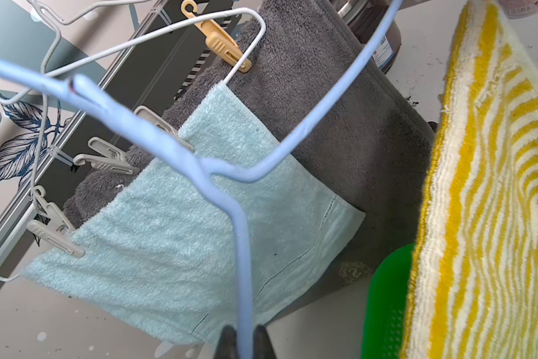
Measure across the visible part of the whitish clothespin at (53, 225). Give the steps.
Physical size ≈ 3.1 cm
Edges: (39, 237), (65, 216)
Apparent size = √((65 − 39)² + (237 − 216)²) = 33 px
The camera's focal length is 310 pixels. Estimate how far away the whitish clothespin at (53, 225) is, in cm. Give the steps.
Depth = focal length × physical size / apparent size = 310 × 3.1 / 33 = 29.1 cm
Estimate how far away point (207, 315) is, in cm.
41.7
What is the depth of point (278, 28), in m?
0.26
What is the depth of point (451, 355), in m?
0.14
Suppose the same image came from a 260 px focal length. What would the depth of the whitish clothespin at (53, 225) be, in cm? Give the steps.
Depth = focal length × physical size / apparent size = 260 × 3.1 / 33 = 24.4 cm
